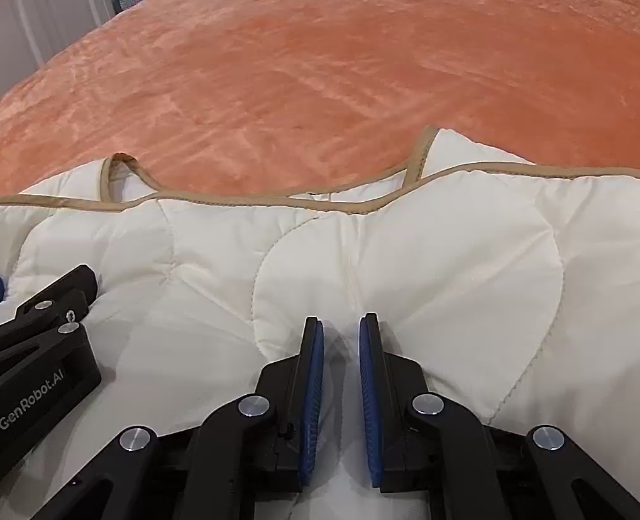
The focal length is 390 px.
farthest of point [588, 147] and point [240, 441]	Point [588, 147].
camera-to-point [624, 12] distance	42.1cm.
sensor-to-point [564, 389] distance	8.7cm.
